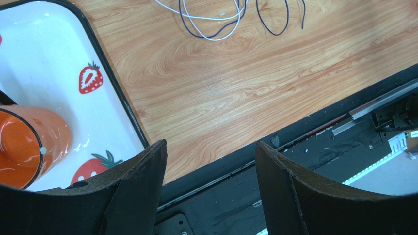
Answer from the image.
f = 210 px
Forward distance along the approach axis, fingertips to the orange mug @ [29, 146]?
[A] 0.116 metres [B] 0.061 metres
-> B
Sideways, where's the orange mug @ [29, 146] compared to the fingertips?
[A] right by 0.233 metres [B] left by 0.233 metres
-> B
